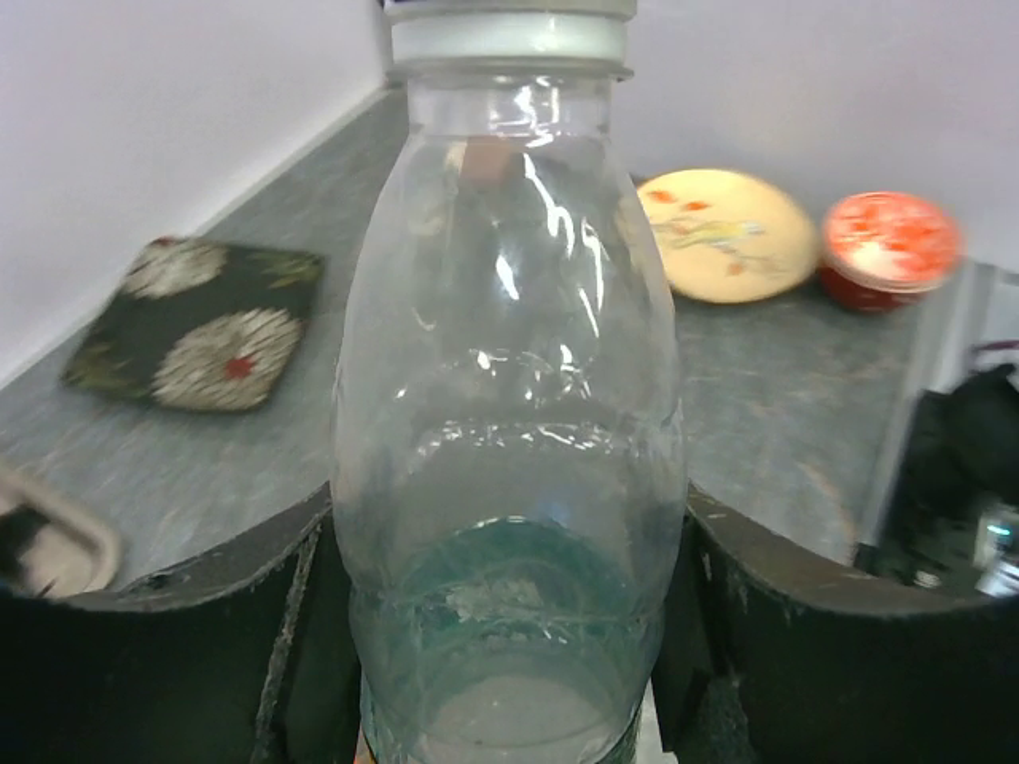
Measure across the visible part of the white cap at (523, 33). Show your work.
True size ≈ 2.9 cm
Edges: (392, 33), (624, 33)
Size in pixels = 624 - 392 = 232 px
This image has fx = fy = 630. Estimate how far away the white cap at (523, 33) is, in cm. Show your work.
Distance from the camera = focal length * true size / size in pixels = 630 * 2.9 / 232 = 7.9 cm
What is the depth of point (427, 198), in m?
0.08
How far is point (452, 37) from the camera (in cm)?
7.3
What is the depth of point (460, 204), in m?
0.08
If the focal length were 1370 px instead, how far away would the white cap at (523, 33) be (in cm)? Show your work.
Distance from the camera = focal length * true size / size in pixels = 1370 * 2.9 / 232 = 17.1 cm
